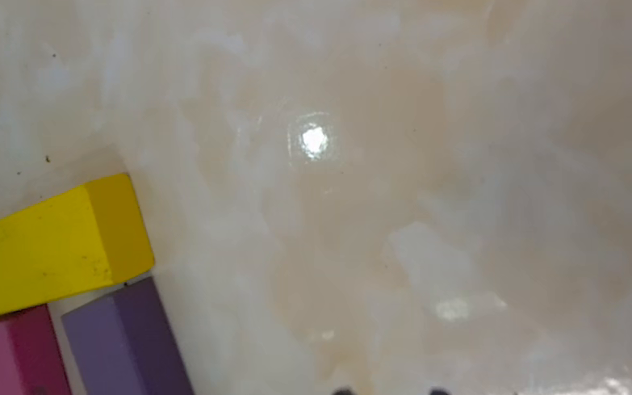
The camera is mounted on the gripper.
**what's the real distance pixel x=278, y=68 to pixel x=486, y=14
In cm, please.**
6.0 cm

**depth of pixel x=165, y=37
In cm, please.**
17.0 cm

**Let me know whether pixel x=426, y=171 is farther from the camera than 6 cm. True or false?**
true

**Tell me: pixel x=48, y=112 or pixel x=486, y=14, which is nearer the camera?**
pixel x=486, y=14

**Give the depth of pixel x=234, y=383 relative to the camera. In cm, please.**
18.1 cm

